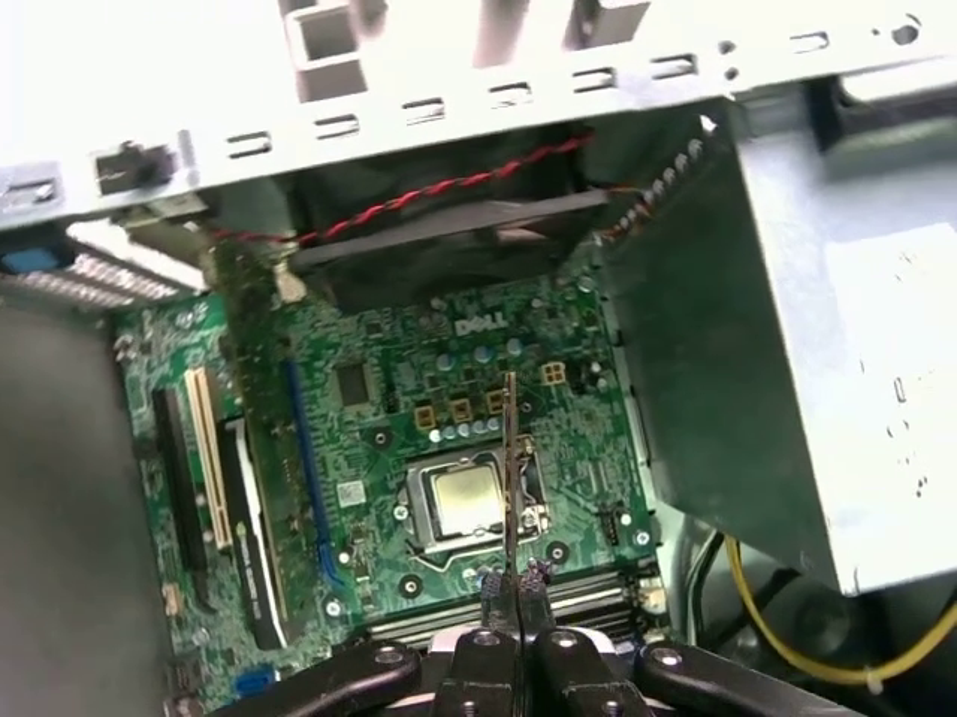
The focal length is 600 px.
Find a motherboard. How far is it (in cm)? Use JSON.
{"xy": [320, 456], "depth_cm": 29.7}
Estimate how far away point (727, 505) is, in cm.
22.4
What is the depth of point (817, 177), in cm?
16.6
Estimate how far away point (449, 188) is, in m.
0.159
